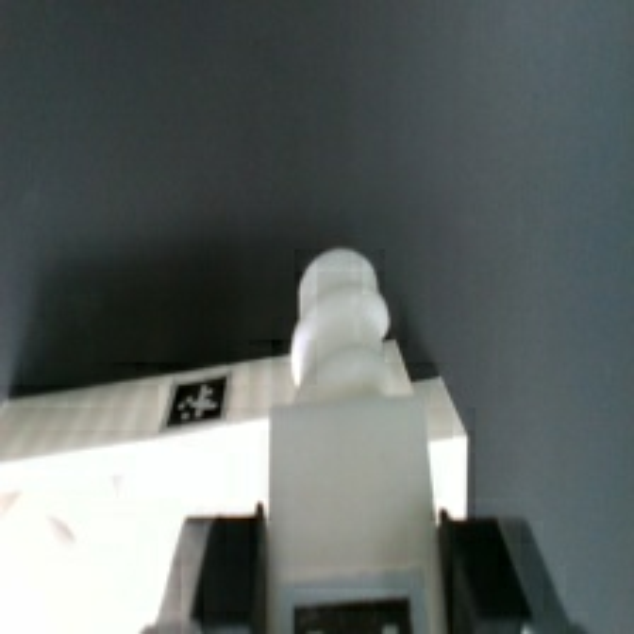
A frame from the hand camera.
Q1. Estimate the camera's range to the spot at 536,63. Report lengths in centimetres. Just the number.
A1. 17.5

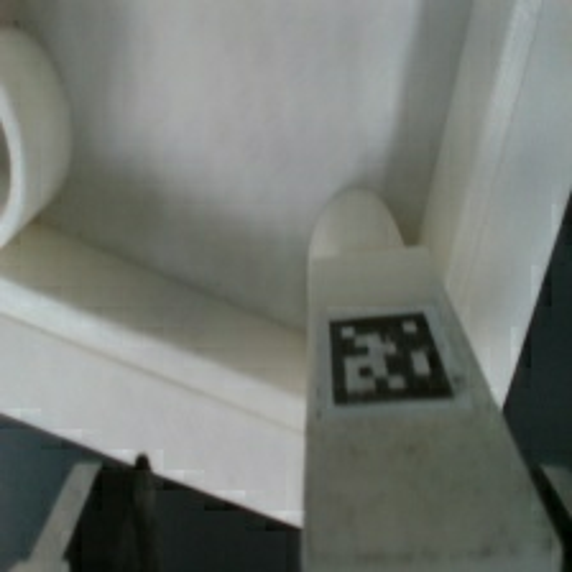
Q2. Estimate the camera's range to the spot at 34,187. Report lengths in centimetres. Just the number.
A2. 11.7

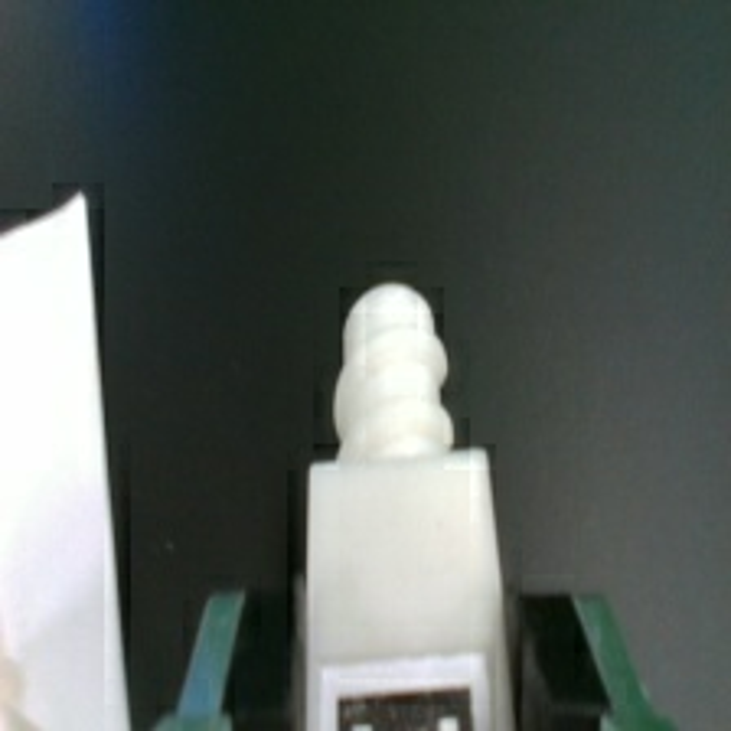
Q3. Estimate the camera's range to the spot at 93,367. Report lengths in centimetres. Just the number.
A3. 15.3

